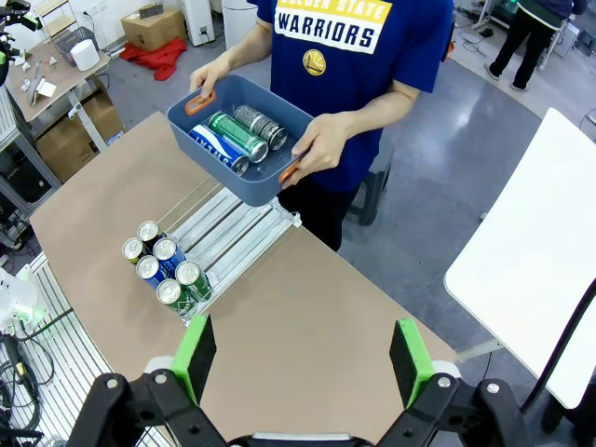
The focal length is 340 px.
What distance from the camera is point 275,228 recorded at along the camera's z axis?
0.844 metres

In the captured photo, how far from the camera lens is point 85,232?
2.772 ft

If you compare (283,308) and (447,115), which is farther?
(447,115)

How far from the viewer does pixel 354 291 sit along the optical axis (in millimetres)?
774

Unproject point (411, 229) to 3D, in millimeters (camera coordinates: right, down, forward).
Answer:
(659, -27, 1853)

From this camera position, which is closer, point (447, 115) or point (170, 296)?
point (170, 296)

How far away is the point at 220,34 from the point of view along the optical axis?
9.085 ft

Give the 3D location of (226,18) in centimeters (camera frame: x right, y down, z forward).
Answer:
(-54.4, -168.7, 220.3)

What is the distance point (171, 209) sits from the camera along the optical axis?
875 millimetres

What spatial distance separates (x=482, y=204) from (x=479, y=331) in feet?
2.721

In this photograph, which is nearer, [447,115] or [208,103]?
[208,103]

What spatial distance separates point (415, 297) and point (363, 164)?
104.7cm

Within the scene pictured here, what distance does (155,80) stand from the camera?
2444 millimetres

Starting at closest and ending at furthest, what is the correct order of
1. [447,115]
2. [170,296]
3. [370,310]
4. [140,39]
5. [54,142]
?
[170,296]
[370,310]
[54,142]
[447,115]
[140,39]

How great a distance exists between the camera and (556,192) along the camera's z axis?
3.041ft

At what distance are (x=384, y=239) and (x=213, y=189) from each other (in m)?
1.176

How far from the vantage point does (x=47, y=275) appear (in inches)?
36.27

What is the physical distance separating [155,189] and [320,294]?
1.822 ft

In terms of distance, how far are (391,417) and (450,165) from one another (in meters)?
1.861

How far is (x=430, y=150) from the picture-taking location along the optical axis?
2121 millimetres

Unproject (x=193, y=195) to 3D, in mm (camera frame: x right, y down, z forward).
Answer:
(-286, -108, 897)

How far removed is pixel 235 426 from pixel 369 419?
28.9 centimetres

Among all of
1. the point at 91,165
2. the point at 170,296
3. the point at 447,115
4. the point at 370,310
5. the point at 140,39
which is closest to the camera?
the point at 170,296
